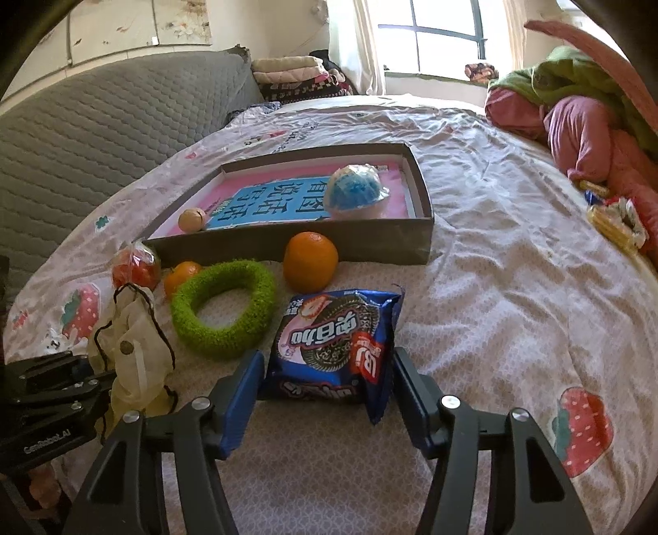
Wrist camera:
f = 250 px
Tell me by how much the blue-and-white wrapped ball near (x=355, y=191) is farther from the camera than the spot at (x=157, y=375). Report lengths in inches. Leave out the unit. 2.6
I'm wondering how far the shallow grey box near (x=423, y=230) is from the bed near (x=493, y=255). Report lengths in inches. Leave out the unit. 2.8
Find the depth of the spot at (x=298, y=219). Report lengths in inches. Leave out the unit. 9.3
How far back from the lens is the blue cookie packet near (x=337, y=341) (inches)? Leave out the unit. 4.2
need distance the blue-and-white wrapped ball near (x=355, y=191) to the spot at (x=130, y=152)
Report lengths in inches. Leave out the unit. 36.8
